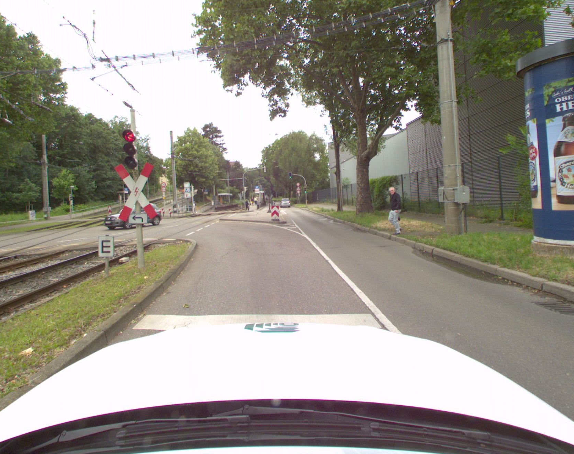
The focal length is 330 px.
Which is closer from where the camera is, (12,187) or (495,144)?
(495,144)

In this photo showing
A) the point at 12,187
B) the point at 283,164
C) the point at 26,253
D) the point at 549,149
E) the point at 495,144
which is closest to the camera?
the point at 549,149

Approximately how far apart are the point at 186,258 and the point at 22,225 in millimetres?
36698

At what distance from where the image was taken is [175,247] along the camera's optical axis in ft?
33.3

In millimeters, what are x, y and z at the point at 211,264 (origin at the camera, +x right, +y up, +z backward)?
(-1792, -864, -7851)

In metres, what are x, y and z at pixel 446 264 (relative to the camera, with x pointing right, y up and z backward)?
(3.64, -0.83, -8.07)

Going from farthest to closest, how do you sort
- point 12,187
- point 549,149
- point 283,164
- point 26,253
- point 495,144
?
point 283,164, point 12,187, point 495,144, point 26,253, point 549,149

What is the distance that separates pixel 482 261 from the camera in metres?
7.52

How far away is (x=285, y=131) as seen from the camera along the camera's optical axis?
74467 mm

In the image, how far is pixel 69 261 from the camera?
31.8 feet

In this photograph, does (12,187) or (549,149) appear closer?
(549,149)

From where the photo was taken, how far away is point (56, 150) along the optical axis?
62508mm

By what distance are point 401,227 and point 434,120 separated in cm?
540

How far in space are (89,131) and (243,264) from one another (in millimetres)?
68514

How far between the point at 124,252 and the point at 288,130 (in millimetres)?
67548

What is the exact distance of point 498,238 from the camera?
921cm

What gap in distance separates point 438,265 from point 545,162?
117 inches

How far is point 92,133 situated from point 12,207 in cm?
2062

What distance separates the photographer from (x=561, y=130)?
22.1 feet

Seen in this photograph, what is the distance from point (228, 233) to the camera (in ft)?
50.7

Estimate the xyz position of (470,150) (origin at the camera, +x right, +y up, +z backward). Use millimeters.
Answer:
(10830, 4522, -20188)

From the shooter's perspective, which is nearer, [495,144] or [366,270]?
[366,270]

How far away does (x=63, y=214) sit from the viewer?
46.9 metres
